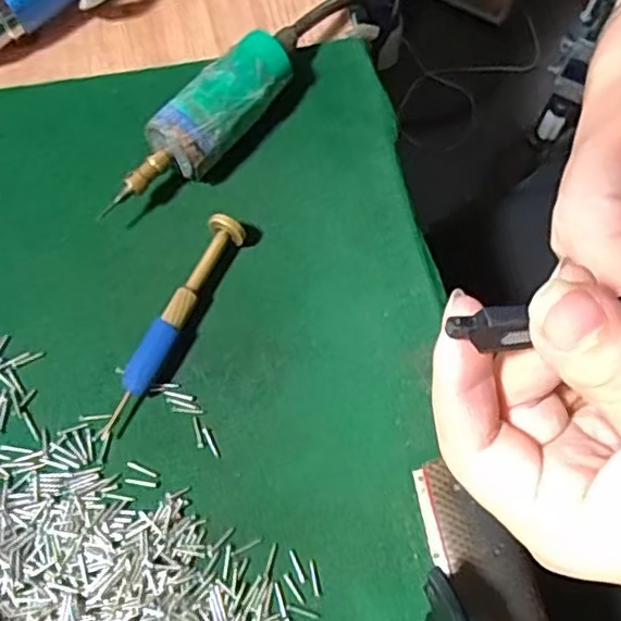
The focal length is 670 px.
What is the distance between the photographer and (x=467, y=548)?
0.231 metres

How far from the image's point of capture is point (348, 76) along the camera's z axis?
0.318 meters

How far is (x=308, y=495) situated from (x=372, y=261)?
100 millimetres

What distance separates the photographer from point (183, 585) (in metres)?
0.225

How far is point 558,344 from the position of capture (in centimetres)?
14.5

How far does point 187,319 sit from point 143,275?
0.108 ft

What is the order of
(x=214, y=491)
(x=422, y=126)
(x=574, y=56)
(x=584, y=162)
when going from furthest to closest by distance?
(x=422, y=126), (x=574, y=56), (x=214, y=491), (x=584, y=162)

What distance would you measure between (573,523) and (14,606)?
0.183 m

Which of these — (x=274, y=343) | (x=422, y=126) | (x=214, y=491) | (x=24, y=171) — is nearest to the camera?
(x=214, y=491)

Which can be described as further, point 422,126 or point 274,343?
point 422,126

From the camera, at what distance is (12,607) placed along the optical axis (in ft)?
0.721

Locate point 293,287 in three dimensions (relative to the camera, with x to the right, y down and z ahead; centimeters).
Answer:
(-0.7, -0.9, 27.6)

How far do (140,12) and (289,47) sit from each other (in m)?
0.081

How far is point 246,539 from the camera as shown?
23.3 centimetres

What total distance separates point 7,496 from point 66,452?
1.00 inches

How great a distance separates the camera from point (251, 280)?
0.909ft

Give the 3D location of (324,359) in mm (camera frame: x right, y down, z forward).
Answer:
(5, 20, 263)

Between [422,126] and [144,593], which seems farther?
[422,126]

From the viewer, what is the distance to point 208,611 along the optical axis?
0.727 ft

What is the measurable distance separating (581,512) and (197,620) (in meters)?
0.135

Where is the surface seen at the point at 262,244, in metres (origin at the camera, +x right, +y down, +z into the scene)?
(-0.020, -0.027, 0.283)

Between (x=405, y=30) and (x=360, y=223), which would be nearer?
(x=360, y=223)

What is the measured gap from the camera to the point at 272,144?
30.4 cm
